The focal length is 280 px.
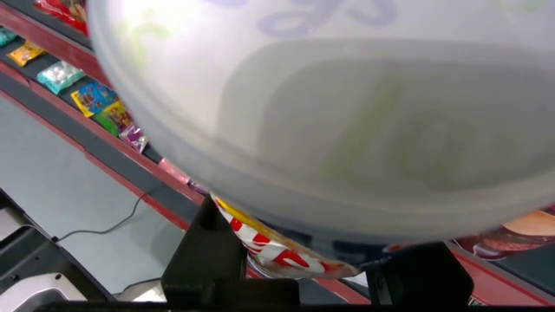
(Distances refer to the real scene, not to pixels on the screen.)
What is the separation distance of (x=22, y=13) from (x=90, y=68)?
0.195m

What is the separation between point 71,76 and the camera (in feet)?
3.154

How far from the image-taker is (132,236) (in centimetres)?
121.9

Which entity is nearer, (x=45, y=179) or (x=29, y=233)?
(x=29, y=233)

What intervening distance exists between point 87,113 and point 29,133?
834mm

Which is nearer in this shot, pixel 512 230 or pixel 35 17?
pixel 512 230

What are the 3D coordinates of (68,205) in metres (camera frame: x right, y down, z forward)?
(-0.923, 0.216, 1.274)

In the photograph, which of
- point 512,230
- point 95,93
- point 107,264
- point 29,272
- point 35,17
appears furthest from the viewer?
point 107,264

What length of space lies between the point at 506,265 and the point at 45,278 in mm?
541

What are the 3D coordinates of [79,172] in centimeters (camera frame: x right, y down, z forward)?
(-91.8, 7.4, 134.0)

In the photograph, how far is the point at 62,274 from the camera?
0.401 meters

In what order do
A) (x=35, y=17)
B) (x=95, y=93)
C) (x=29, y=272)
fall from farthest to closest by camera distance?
(x=95, y=93) > (x=35, y=17) > (x=29, y=272)

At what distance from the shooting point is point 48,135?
1.431 metres

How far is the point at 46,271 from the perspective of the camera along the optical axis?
1.318ft

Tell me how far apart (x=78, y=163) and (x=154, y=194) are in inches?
19.06

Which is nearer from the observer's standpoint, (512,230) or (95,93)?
(512,230)

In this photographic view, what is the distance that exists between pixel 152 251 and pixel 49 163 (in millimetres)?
688

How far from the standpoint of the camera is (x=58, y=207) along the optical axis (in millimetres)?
1273

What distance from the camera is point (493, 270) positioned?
269mm

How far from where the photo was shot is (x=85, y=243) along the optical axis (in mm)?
1210

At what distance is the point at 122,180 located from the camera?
4.147 ft

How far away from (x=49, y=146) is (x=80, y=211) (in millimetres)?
405

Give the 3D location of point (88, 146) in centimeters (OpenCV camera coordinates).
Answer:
(-86.7, -5.1, 132.9)
